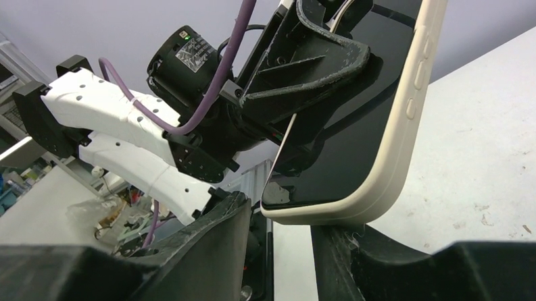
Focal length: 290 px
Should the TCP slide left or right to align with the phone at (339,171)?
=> right
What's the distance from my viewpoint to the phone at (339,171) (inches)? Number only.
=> 3.8
